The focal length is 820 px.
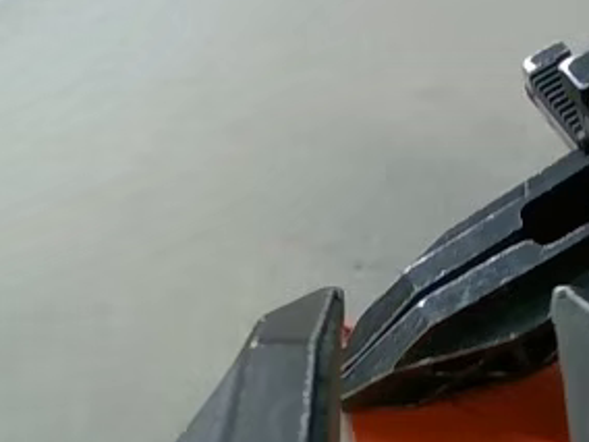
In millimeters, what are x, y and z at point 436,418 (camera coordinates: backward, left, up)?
(-157, -28, -38)

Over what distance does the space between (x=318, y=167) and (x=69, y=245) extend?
6.4cm

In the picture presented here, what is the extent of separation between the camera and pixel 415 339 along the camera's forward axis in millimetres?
144

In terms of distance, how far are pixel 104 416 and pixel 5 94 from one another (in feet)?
0.344

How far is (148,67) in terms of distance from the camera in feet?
0.783

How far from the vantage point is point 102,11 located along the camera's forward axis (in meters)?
0.254

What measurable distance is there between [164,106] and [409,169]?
68 mm

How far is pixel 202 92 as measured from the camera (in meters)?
0.232

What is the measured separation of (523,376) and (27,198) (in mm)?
125

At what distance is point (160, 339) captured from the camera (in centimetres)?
17.7

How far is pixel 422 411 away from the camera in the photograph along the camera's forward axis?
15.7 centimetres

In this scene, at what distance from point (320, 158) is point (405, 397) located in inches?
3.14

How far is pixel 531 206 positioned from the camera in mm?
148

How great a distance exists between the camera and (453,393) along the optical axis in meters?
0.155

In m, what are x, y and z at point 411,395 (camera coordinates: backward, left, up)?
(-0.155, -0.023, -0.033)

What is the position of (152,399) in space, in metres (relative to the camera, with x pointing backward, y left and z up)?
(-0.167, 0.028, -0.036)

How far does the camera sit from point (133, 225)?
200 millimetres

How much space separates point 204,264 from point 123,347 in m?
0.027
